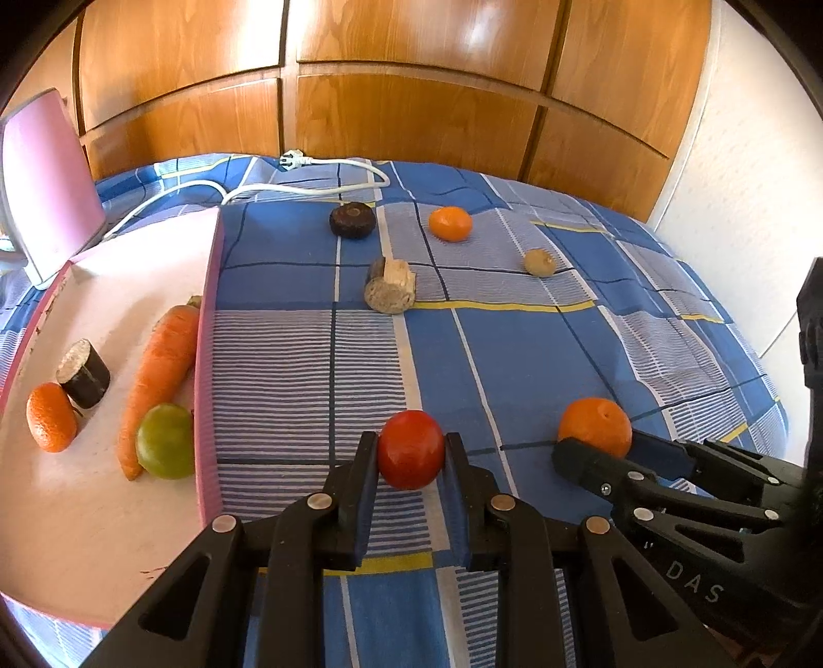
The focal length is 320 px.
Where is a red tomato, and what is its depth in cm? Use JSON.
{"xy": [410, 447], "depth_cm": 10.6}
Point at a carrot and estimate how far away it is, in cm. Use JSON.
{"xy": [157, 374], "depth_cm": 11.4}
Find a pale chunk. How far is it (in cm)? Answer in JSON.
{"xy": [391, 286], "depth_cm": 18.2}
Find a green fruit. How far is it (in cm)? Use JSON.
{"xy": [166, 447], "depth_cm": 9.4}
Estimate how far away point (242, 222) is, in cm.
24.2
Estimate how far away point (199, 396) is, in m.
0.109
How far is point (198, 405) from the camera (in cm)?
10.5
